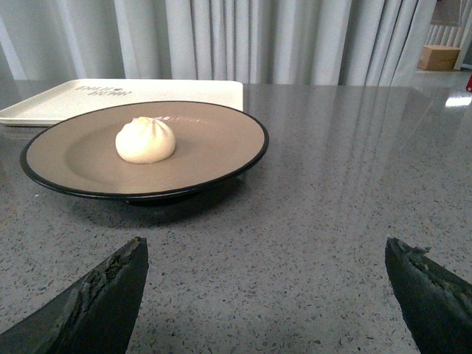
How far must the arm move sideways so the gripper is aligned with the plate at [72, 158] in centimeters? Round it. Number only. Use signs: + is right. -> -16
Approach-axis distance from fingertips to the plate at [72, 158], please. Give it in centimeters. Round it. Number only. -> 17
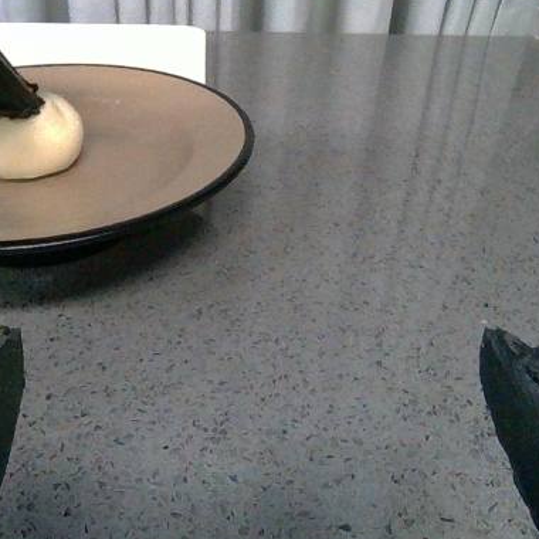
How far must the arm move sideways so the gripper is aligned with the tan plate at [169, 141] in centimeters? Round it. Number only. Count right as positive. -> -2
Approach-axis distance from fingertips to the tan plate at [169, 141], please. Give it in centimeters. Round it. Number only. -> 22
